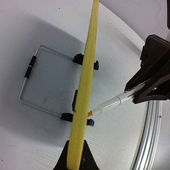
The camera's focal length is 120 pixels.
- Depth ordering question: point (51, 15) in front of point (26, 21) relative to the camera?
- No.
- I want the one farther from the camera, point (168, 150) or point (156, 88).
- Point (168, 150).
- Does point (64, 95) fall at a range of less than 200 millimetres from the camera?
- No.
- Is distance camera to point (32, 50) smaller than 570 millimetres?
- Yes.
